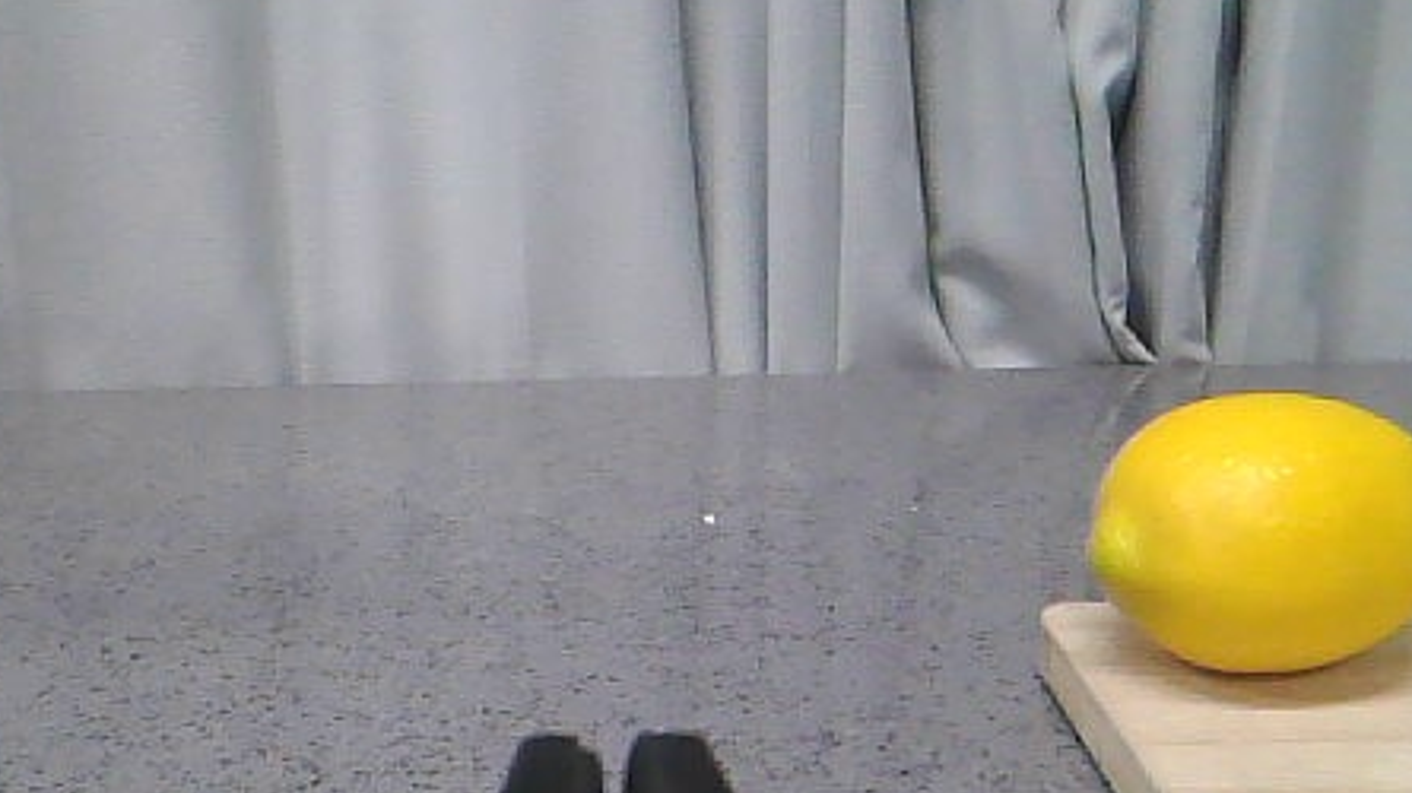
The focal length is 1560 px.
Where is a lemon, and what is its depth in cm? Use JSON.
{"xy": [1270, 528], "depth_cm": 34.3}
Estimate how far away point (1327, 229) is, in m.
0.737
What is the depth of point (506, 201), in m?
0.717
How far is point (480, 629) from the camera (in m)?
0.454
